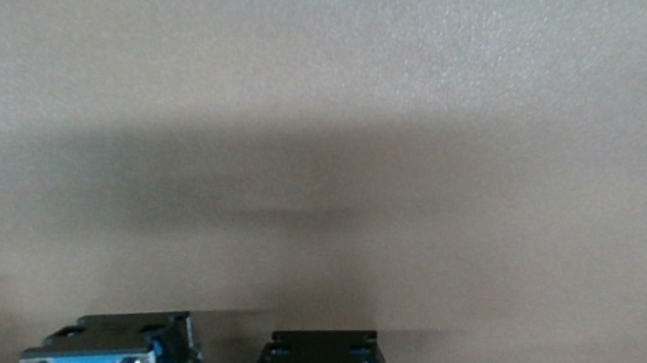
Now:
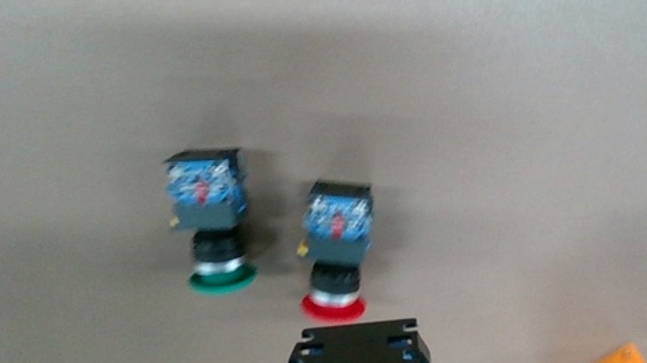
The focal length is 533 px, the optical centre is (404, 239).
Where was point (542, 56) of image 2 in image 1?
[451, 26]
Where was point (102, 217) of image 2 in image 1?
out of view
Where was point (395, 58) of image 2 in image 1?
[168, 70]
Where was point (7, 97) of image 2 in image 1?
out of view
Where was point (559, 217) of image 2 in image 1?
[547, 327]
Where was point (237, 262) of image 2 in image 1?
out of view
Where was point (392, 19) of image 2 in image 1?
out of view
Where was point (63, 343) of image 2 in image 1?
out of view
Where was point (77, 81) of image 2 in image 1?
out of view
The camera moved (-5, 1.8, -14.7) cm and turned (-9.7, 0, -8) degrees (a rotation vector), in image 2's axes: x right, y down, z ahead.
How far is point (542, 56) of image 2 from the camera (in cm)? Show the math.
Same point in image 1: (451, 26)
Lens distortion: small
With the camera's turn undone = (451, 26) rotated by (9.7, 0, 8) degrees = (494, -77)
Disparity in y = -77 - 56 = -133 px
Pixels from centre = -77 - 239 = -316 px
Depth = (focal length * move down - pixels from centre * move ahead) / disparity = (533 * 1.8 - (-316) * (-14.7)) / (-133) = (959.4 - 4645.2) / (-133) = -3685.8 / (-133) = 27.7 cm
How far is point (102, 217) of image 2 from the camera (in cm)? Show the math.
Same point in image 1: out of view, so can't triangulate
Estimated depth ~ 31.6 cm
